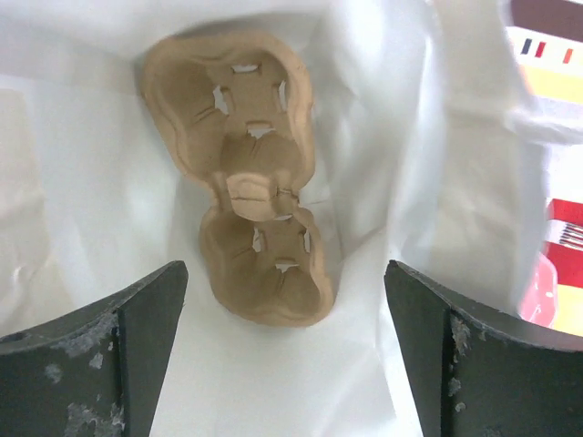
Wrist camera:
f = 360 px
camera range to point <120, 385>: 9.2 cm.
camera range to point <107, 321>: 8.6 cm.
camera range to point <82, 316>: 8.9 cm.
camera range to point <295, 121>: 19.7 cm.
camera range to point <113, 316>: 8.9 cm.
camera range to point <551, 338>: 7.1 cm.
